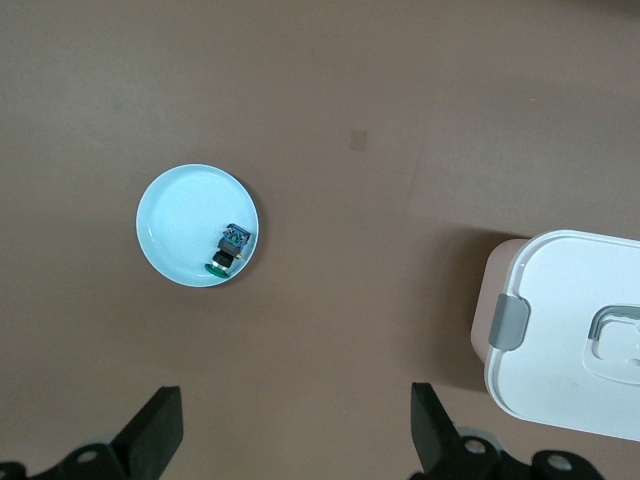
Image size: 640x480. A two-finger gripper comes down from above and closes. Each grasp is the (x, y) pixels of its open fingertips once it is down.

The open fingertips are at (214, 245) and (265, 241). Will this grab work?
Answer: Yes

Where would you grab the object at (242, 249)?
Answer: [[207, 256], [215, 290]]

